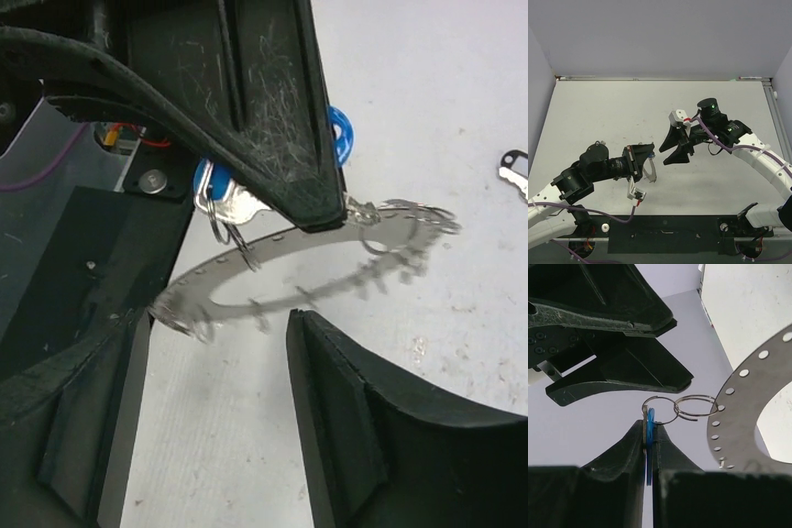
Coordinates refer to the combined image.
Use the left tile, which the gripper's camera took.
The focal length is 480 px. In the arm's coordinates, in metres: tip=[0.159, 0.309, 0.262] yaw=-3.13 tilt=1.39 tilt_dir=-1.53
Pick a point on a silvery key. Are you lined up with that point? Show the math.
Silvery key: pixel (241, 204)
Where the gripper would land, going straight down: (262, 447)
Offset right in the image ≈ 0.010 m (measured parallel to the ground, though from here the point appears left of the landing spot)
Offset up in the image ≈ 0.025 m
Image right, in the arm's axes = (cos(yaw), sin(yaw)) = (cos(-3.13), sin(-3.13)) = (-1.000, -0.012)
Image up, in the arm's axes = (-sin(yaw), cos(yaw)) = (0.012, -1.000)
Move = offset right × image right + offset up × image up = 0.010 × (-1.000, -0.012) + 0.025 × (0.012, -1.000) = (-0.010, -0.025) m
New position = tip + move = (0.159, 0.309) + (-0.010, -0.025) = (0.149, 0.284) m
Length of the move = √((-0.010)² + (-0.025)²) = 0.027 m
Lined up (within 0.02 m)? 0.027 ≥ 0.02, so no
